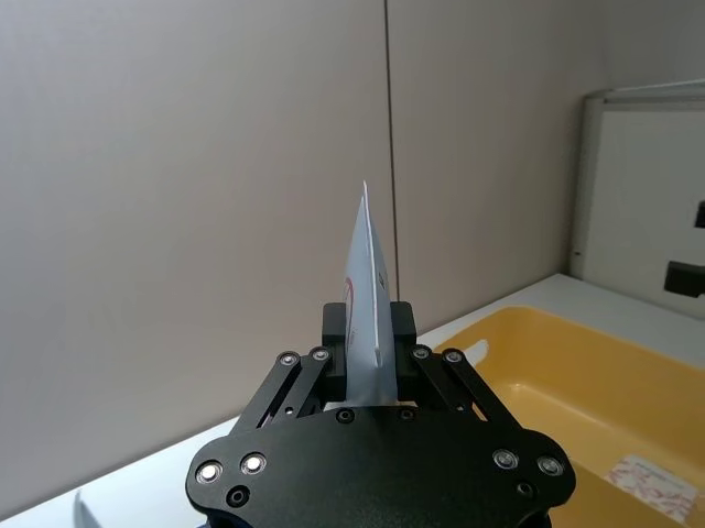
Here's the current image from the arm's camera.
**Of the surface at (422, 75) and the surface at (685, 442), which is a longer way from the camera?**
The surface at (422, 75)

**Between the surface at (513, 123) and the surface at (105, 256), what's the distance?**
58.0 centimetres

**How far off is the surface at (105, 256) from whoever took this picture?**
42.7 centimetres

**Camera distance of the surface at (531, 30)?**
60.4 centimetres

**How far is the surface at (464, 290) from me, looking through this camera?**
73.2 centimetres

**the depth at the surface at (513, 123)?**
65.5 centimetres

